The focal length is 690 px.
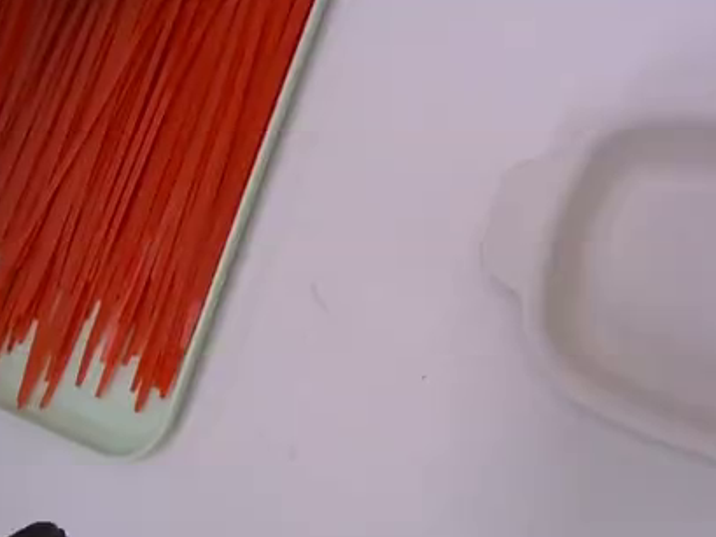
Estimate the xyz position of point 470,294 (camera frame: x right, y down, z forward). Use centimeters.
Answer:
(5.7, 1.4, 34.7)

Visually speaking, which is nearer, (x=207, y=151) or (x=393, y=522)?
(x=393, y=522)

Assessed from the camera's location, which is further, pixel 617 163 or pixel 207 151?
pixel 207 151

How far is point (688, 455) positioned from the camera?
30.1 cm

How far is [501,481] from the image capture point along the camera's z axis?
32.4 centimetres

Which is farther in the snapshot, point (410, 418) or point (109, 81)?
point (109, 81)

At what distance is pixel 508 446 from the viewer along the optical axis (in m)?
0.326

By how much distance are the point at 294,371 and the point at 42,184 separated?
0.200m

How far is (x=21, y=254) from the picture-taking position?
42.5 centimetres

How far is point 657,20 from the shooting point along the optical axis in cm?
34.7

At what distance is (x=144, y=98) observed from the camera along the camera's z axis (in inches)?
16.36

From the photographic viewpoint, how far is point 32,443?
40.4 centimetres

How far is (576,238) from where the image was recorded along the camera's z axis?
0.326 meters

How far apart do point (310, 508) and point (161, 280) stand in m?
0.151

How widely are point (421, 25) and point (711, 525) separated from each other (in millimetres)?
293

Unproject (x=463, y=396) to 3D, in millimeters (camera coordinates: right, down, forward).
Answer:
(52, 64, 338)

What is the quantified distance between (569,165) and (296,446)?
0.641 feet

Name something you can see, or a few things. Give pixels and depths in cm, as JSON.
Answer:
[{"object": "pale tray", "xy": [95, 424], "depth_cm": 39.2}, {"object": "white dish", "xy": [526, 237], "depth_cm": 30.3}]
